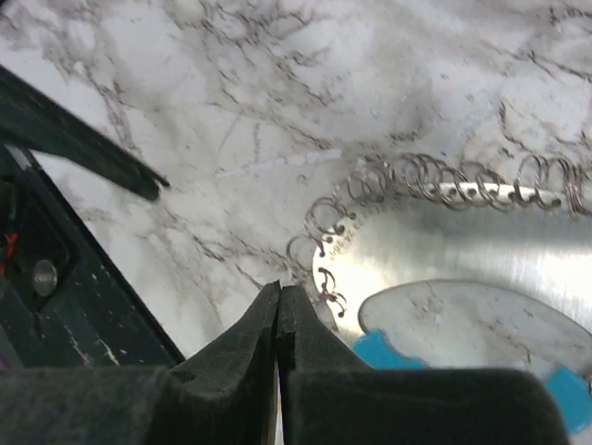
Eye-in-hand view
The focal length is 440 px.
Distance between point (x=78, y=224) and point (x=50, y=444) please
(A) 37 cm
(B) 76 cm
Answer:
(A) 37 cm
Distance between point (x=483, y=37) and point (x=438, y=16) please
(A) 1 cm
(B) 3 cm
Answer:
(B) 3 cm
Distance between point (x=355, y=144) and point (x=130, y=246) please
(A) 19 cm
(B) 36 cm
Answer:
(A) 19 cm
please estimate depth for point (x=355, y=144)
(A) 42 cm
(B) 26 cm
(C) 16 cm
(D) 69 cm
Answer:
(B) 26 cm
